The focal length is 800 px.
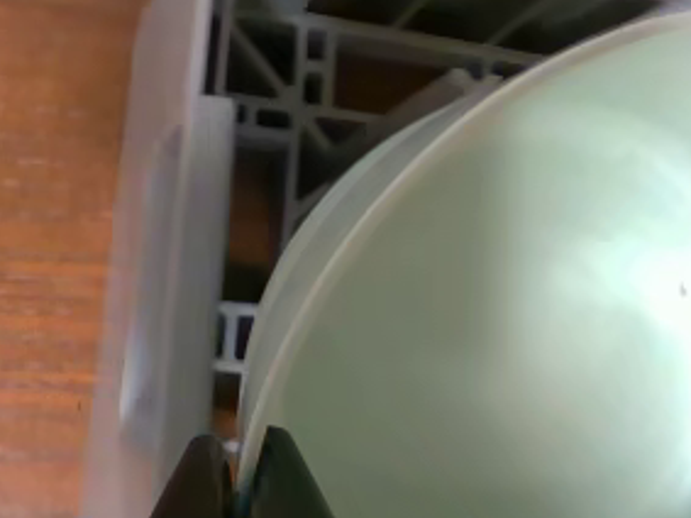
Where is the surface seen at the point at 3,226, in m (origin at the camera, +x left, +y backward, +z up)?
(0.098, -0.216, 0.009)

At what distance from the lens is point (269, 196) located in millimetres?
230

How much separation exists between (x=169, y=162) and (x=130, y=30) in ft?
0.35

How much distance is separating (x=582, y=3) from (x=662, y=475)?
0.13 metres

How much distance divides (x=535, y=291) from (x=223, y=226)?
55 mm

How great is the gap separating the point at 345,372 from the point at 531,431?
37 millimetres

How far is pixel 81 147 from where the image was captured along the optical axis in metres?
0.23

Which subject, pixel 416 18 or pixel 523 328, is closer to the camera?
pixel 523 328

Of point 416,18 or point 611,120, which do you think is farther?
point 416,18

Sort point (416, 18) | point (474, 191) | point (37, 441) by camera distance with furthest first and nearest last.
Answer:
point (416, 18) → point (37, 441) → point (474, 191)

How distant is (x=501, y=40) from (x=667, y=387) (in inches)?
5.23

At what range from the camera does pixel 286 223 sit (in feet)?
0.75

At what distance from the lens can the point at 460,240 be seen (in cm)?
13.5

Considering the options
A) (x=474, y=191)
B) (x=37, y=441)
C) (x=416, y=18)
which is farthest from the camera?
(x=416, y=18)

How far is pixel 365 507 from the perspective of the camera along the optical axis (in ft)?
0.45

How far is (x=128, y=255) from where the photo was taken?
193 millimetres

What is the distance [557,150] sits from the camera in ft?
0.44

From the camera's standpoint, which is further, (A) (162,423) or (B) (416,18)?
(B) (416,18)

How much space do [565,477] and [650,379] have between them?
0.02 m

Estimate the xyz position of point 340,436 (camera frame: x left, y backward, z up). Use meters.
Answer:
(0.001, -0.134, -0.029)

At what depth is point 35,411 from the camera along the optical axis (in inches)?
8.49

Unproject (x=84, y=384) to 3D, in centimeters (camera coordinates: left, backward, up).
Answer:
(7.5, -22.1, -3.6)

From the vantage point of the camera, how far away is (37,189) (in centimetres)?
22.1
